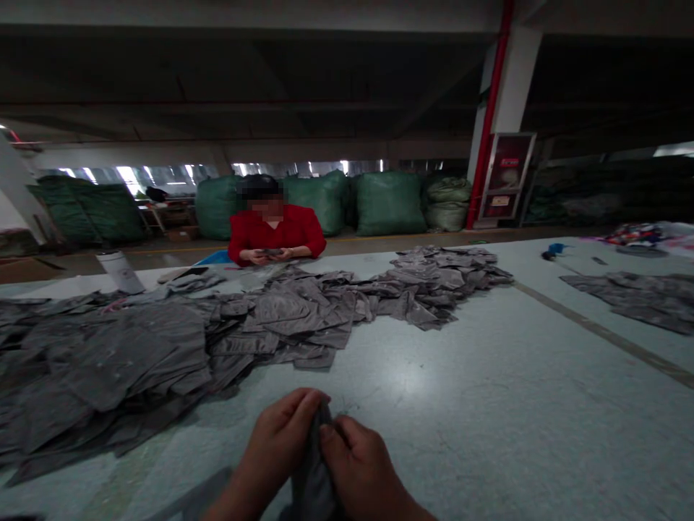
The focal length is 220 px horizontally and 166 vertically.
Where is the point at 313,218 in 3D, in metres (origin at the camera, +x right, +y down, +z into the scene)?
(-0.181, -0.304, 1.223)

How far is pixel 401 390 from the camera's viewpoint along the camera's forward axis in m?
0.418

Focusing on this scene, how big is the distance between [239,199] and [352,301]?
34.45 inches

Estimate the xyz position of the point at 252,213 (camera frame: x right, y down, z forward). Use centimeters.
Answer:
(-46.0, -30.9, 111.6)

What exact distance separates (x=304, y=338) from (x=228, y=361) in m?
0.156

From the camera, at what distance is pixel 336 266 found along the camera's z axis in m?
1.088

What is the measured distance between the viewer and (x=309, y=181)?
4048 mm

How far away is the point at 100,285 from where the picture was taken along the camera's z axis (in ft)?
3.116

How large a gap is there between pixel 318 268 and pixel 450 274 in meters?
0.586

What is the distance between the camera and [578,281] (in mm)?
781

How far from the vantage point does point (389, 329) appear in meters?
0.594

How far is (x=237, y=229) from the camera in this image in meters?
1.153

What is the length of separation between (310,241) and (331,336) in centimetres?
76.7

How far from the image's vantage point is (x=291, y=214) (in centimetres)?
118.8

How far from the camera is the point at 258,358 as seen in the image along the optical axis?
0.503m

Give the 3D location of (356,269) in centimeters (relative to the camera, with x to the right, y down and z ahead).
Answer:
(4.6, 5.2, 103.4)
